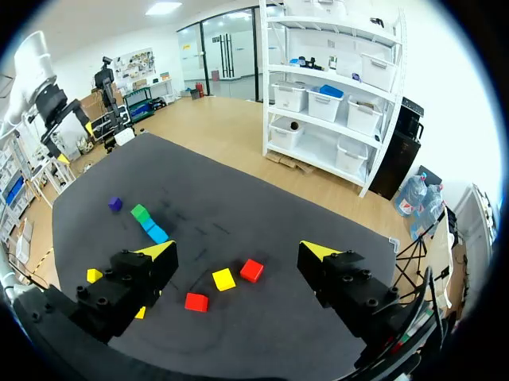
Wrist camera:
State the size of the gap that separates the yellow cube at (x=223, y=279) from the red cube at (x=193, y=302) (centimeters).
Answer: about 2.5 cm
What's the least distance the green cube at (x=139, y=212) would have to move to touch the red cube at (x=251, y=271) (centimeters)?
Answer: about 23.5 cm
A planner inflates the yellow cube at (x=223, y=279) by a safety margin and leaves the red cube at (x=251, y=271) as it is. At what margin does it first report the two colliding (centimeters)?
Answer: about 1.5 cm
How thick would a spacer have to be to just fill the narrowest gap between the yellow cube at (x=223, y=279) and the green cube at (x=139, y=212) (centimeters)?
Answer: about 19.9 cm
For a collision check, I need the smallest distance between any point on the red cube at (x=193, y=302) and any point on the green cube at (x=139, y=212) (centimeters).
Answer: about 19.4 cm
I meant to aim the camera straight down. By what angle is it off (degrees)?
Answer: about 44°
